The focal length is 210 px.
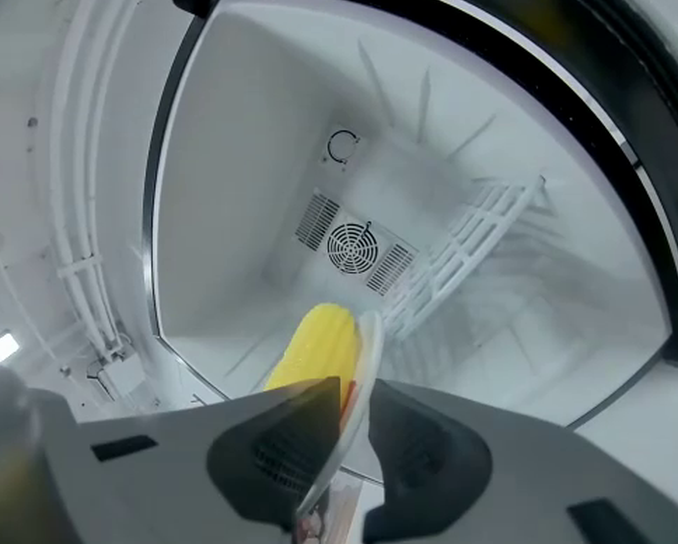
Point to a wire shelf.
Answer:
(469, 250)

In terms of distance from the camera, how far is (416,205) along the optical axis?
0.276 m

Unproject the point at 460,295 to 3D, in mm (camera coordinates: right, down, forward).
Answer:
(189, 36, 300)

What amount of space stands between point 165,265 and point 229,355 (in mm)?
155

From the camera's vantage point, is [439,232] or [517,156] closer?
[517,156]

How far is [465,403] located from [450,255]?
5.11 inches

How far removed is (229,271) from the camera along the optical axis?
12.17 inches

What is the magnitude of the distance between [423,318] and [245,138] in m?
0.231

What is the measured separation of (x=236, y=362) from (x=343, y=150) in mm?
337

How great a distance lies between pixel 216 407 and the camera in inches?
2.57

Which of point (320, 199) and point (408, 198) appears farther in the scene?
point (320, 199)

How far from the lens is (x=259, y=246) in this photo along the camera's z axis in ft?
1.143

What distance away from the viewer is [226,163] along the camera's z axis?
0.183 metres

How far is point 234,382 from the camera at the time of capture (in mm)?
255

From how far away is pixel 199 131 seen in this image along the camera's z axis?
0.137 m

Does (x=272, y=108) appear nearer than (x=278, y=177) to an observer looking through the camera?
Yes

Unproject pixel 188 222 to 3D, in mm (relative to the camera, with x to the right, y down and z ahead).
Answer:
(-153, -50, 189)

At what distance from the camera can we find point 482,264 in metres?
0.272
